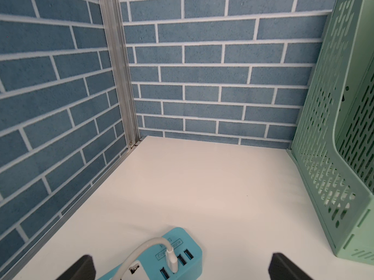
Q1. What distance is the blue power strip @ (193, 269) from the camera at? Roughly is fine.
A1. around 19 cm

Q2. Camera distance of the point at (53, 237)? Roughly is fine.
A2. around 25 cm

Q3. For this image, determine the depth of the point at (124, 187). Roughly is fine.
A3. around 33 cm

